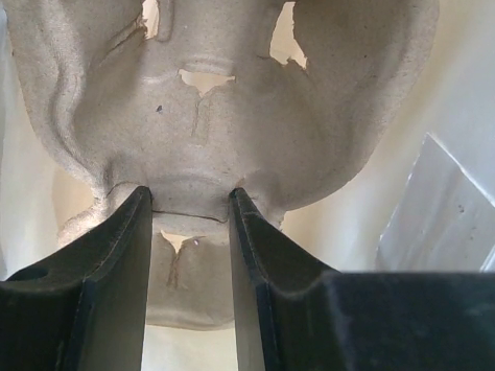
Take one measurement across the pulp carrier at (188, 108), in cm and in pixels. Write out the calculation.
Physical span ≈ 10.8 cm
Edge pixels: (26, 108), (397, 108)
Span in pixels = 397 − 26 = 371 px
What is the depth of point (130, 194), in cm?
14.5
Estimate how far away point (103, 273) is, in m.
0.075
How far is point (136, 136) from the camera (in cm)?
14.5
